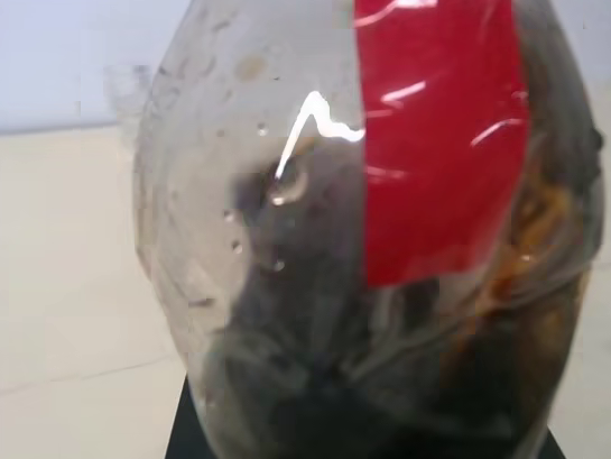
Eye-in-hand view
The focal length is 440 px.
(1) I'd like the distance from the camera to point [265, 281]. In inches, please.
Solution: Close to 4.7 inches.
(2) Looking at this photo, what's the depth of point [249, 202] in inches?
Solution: Roughly 5.6 inches from the viewpoint.
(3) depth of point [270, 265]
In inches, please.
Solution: 4.9 inches or so.
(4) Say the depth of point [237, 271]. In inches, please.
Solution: It's 5.0 inches away.
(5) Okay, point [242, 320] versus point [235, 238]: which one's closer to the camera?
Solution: Point [242, 320] is in front.
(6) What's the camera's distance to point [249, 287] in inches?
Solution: Somewhere near 4.8 inches.
